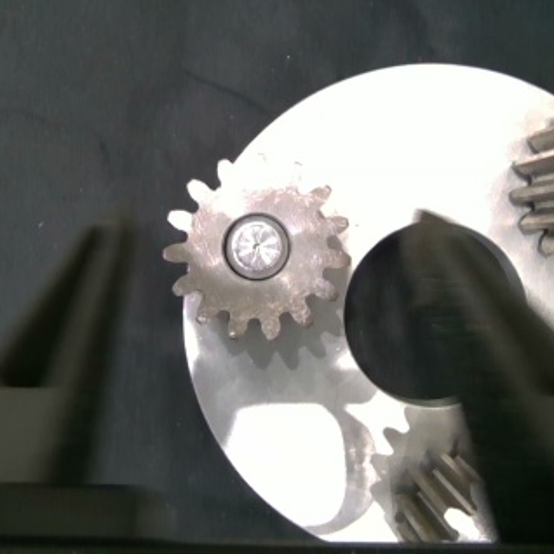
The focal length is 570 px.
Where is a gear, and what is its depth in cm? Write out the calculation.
Position in the image: (255, 251)
Endpoints: (228, 334), (277, 185)
Span in the image = √((277 − 228)² + (334 − 185)²) = 157 px
Physical span ≈ 3.4 cm
Distance = focal length × physical span ÷ span in the image = 570 × 3.4 ÷ 157 = 12.3 cm
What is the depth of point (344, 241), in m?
0.155
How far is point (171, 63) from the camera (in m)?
0.163
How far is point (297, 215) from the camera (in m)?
0.122
